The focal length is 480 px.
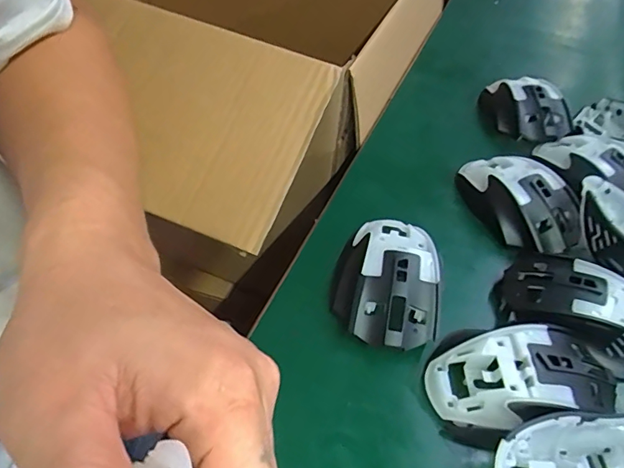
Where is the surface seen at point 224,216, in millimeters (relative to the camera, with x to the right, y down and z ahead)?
(-69, -14, 383)

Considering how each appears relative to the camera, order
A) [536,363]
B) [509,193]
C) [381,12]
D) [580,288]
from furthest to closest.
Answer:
[381,12] > [509,193] > [580,288] > [536,363]

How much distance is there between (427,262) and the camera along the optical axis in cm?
32.7

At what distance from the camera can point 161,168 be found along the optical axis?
395 mm

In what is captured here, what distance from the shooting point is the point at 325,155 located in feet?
1.620

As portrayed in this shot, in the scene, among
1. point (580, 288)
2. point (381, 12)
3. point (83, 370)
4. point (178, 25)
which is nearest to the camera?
point (83, 370)

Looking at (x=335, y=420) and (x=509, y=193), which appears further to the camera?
(x=509, y=193)

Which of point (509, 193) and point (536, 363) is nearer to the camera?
point (536, 363)

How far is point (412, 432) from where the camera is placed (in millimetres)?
285

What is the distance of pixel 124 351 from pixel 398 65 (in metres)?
0.796

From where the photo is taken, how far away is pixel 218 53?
1.411ft

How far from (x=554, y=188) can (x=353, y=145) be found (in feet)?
0.635

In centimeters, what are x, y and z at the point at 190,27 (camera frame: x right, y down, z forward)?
(-11.0, -18.7, 43.9)

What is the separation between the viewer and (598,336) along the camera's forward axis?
1.002 feet

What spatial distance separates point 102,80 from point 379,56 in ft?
2.140

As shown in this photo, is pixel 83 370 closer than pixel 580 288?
Yes

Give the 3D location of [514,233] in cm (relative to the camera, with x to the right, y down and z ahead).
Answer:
(16.2, 0.0, 37.9)

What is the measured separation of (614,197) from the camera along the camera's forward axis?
37.3cm

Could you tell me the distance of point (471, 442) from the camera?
0.919 ft

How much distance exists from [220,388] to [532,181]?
327 mm

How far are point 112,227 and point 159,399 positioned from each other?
0.089 metres

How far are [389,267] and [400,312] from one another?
1.21 inches

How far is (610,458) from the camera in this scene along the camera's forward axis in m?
0.265
